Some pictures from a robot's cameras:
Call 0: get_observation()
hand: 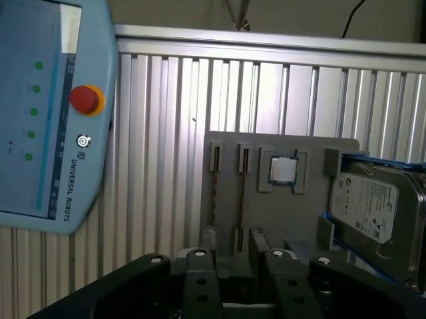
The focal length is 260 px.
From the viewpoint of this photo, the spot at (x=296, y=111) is 349 millimetres away.
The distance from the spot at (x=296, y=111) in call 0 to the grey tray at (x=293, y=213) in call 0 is 138 millimetres.
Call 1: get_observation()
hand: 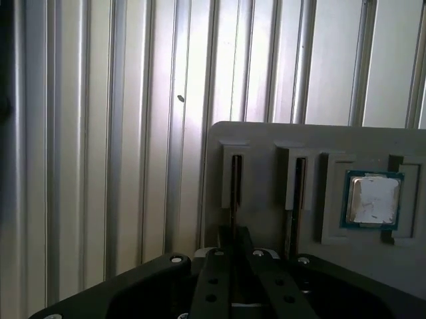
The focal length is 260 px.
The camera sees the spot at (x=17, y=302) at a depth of 179 millimetres.
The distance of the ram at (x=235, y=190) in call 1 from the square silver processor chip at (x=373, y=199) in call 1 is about 85 millimetres.
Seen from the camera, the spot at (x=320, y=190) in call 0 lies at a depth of 353 millimetres.
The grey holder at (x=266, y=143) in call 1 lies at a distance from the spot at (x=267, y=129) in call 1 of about 9 millimetres.
